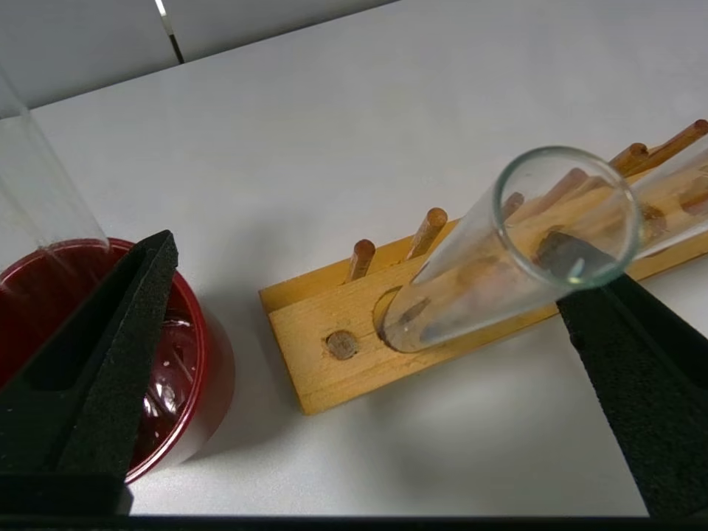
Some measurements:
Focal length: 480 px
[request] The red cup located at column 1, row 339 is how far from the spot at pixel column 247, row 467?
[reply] 11.9 cm
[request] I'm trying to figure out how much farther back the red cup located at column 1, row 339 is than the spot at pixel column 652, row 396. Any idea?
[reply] 6.9 cm
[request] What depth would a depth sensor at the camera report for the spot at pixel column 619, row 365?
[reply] 9.4 cm
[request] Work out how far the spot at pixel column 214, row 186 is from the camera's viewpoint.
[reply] 26.2 cm
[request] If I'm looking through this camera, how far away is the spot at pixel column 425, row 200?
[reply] 26.8 cm
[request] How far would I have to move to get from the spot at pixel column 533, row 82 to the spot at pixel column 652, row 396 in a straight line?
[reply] 25.8 cm
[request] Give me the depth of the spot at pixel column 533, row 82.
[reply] 29.8 cm
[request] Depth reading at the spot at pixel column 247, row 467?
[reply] 22.0 cm
